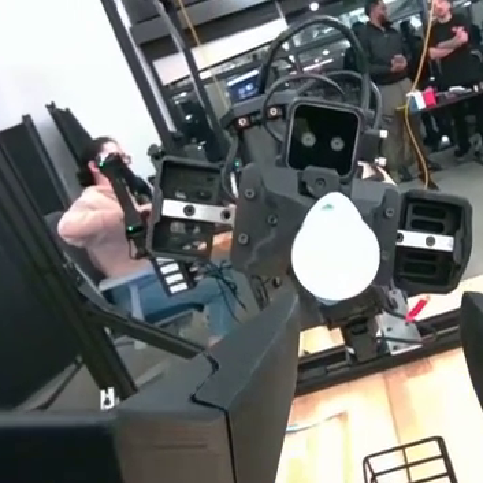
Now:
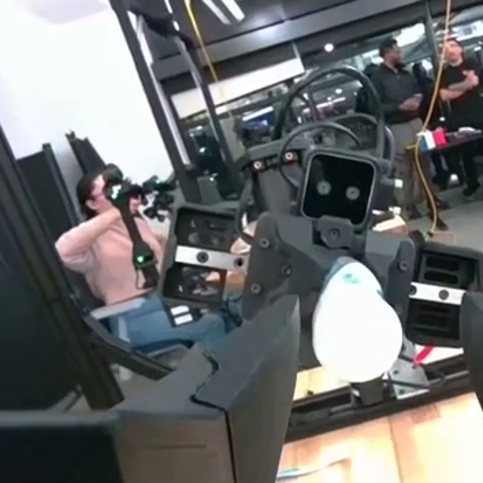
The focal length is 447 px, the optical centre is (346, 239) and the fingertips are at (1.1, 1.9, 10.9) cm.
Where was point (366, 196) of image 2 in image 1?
[350, 146]
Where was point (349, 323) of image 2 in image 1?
[334, 263]
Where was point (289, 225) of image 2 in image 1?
[274, 175]
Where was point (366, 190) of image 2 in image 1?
[350, 141]
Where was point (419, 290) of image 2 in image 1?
[406, 238]
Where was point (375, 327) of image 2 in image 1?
[359, 266]
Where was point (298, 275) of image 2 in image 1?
[285, 224]
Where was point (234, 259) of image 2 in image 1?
[221, 211]
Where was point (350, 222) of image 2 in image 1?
[336, 172]
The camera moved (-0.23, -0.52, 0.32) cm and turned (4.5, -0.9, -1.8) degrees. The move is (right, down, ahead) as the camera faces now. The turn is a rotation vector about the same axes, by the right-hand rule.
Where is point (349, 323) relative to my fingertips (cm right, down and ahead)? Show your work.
Match in image 1: (334, 263)
Lens distortion: small
Without the rotation = (334, 263) rotated by (-4.5, 0.9, 1.8) degrees = (340, 298)
Shift in y = 298 − 323 = -25 px
Pixels from centre = 298 − 239 = 59 px
Depth = (focal length × move down − pixels from centre × move ahead) ÷ shift = (447 × (-0.52) − 59 × 0.32) ÷ (-25) = (-232.44 − 18.88) ÷ (-25) = -251.32 ÷ (-25) = 10.1 cm
Right of the camera = (x − centre x) × depth ÷ focal length = (349 − 346) × 10.1 ÷ 447 = 0.1 cm
Down from the camera = (y − centre y) × depth ÷ focal length = (323 − 239) × 10.1 ÷ 447 = 1.9 cm
From the fingertips = (right, down, depth) − fingertips = (0.1, 1.9, 10.1) − (1.1, 1.9, 10.9) = (-1.0, 0.0, -0.8) cm
Would the fingertips close on that exact spot? yes
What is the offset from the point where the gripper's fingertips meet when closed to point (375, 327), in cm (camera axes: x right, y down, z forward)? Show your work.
Match in image 1: (359, 266)
Lens distortion: small
Without the rotation = (359, 266) rotated by (-4.5, 0.9, 1.8) degrees = (365, 302)
Shift in y = 302 − 327 = -25 px
Pixels from centre = 302 − 239 = 63 px
Depth = (focal length × move down − pixels from centre × move ahead) ÷ shift = (447 × (-0.52) − 63 × 0.32) ÷ (-25) = (-232.44 − 20.16) ÷ (-25) = -252.6 ÷ (-25) = 10.1 cm
Right of the camera = (x − centre x) × depth ÷ focal length = (375 − 346) × 10.1 ÷ 447 = 0.7 cm
Down from the camera = (y − centre y) × depth ÷ focal length = (327 − 239) × 10.1 ÷ 447 = 2.0 cm
From the fingertips = (right, down, depth) − fingertips = (0.7, 2.0, 10.1) − (1.1, 1.9, 10.9) = (-0.4, 0.1, -0.8) cm
Would the fingertips close on that exact spot? yes
